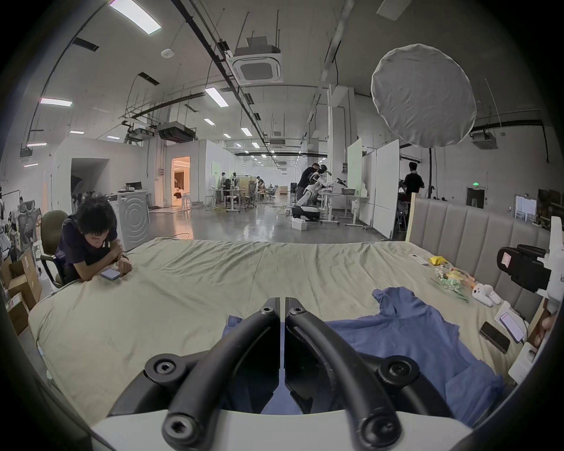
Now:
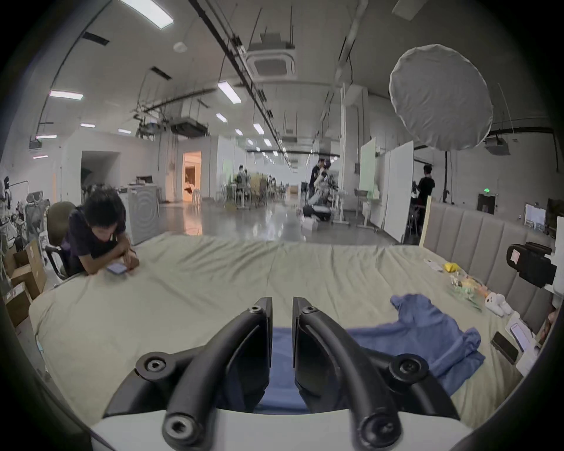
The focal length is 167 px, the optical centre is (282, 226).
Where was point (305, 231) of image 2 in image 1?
[295, 231]
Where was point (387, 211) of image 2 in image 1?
[375, 208]
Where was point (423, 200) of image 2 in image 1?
[409, 197]
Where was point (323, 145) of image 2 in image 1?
[311, 146]
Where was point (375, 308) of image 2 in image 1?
[357, 302]
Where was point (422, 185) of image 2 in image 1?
[408, 182]
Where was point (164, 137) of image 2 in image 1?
[152, 143]
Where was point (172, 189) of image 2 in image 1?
[162, 194]
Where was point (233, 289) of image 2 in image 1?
[221, 288]
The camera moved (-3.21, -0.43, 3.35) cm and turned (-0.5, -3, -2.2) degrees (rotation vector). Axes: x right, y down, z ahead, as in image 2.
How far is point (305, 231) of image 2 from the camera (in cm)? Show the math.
In image 1: (295, 231)
Lens distortion: small
Corrected for the turn = (295, 231) rotated by (0.5, 3, 2.2) degrees = (304, 230)
Parallax in x = 304 - 305 = -1 px, too small to triangulate
Estimated depth ≈ 317.1 cm
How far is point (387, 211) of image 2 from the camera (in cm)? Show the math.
In image 1: (375, 208)
Lens distortion: too large to triangulate
Estimated depth ≈ 310.1 cm
